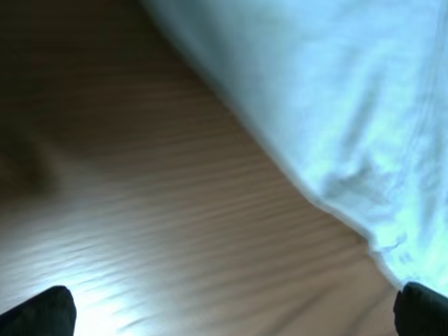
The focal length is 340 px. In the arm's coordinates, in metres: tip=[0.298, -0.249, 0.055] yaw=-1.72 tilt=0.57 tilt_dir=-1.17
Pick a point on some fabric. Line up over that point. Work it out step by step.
Fabric: pixel (393, 90)
Where the gripper would land: (164, 236)
Offset right in the image ≈ 0.135 m
Offset up in the image ≈ 0.070 m
Image right, in the arm's axes = (cos(yaw), sin(yaw)) = (cos(-1.72), sin(-1.72)) = (-0.149, -0.989)
Image up, in the arm's axes = (-sin(yaw), cos(yaw)) = (0.989, -0.149)
Move = offset right × image right + offset up × image up = 0.135 × (-0.149, -0.989) + 0.070 × (0.989, -0.149) = (0.049, -0.144) m
Goal = tip + move = (0.298, -0.249) + (0.049, -0.144) = (0.347, -0.393) m
Length of the move = √(0.049² + (-0.144)²) = 0.152 m
Lined up to begin with (within 0.02 m)? 0.152 ≥ 0.02, so no
